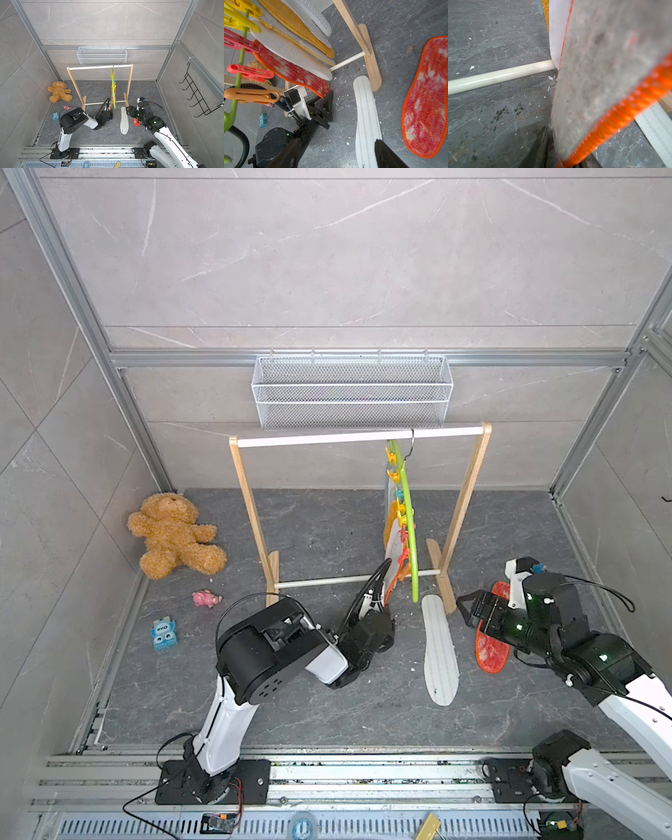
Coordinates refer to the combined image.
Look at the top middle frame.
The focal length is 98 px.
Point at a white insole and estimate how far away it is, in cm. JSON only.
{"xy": [288, 50], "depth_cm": 19.1}
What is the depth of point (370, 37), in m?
0.32
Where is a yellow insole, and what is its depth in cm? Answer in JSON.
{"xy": [301, 25], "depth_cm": 24.1}
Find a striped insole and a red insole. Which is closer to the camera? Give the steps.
Striped insole: pixel (367, 113), depth ≈ 27.8 cm
Red insole: pixel (428, 97), depth ≈ 21.2 cm
Compare the depths: 21.2 < 27.8
Closer to the camera: red insole
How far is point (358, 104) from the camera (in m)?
0.30
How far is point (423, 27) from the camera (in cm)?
24.9
